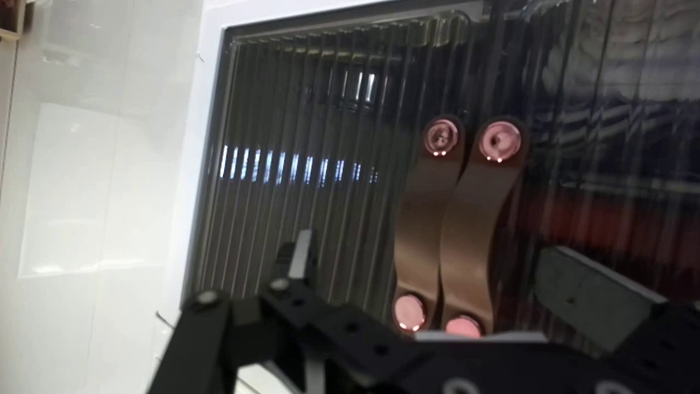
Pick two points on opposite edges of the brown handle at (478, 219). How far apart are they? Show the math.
Real span: about 7.7 cm
Opposite edges: (460, 315), (498, 118)
Apparent span = sqrt((498 - 460)^2 + (315 - 118)^2) = 201 px
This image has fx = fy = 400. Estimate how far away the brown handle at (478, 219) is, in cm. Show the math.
Distance = focal length * real span / apparent span = 400 * 7.7 / 201 = 15.3 cm
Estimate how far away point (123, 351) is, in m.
0.975
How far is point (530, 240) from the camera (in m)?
0.150
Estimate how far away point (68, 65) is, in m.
1.392
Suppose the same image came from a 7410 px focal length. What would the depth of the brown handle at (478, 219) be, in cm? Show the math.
Distance = focal length * real span / apparent span = 7410 * 7.7 / 201 = 283.9 cm
